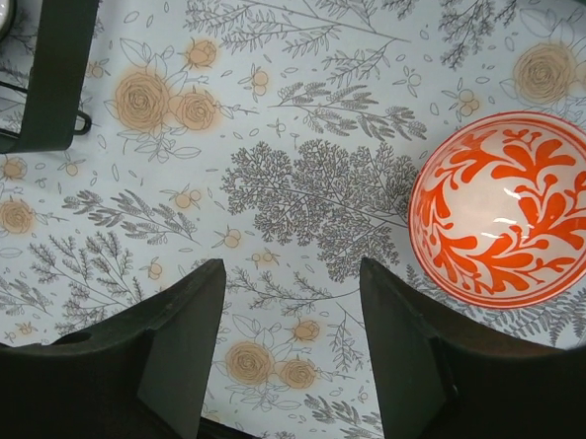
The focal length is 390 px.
the spot at pixel <290, 123> z distance from camera = 27.6 centimetres.
the spot at pixel <25, 214> z distance from camera = 30.6 centimetres.
the spot at pixel <121, 151> z distance from camera = 28.9 centimetres.
